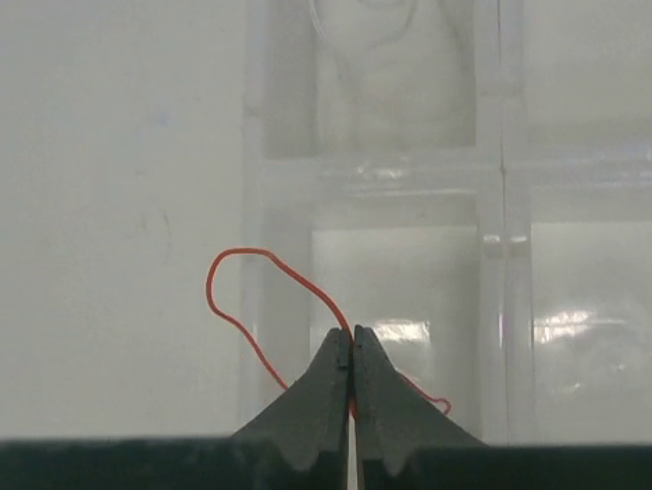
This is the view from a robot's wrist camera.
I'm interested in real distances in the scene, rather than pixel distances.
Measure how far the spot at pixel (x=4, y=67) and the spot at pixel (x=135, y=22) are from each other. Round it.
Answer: roughly 11cm
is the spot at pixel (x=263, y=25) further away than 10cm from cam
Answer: yes
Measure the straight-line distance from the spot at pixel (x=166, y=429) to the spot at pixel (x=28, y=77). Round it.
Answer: roughly 27cm
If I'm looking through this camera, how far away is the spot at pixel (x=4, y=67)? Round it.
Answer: roughly 42cm
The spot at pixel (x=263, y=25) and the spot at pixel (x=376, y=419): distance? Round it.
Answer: roughly 23cm
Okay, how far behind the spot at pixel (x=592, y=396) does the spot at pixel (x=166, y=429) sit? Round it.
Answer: roughly 7cm
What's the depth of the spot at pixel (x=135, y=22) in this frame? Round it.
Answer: roughly 39cm
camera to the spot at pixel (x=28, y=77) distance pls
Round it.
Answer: roughly 41cm
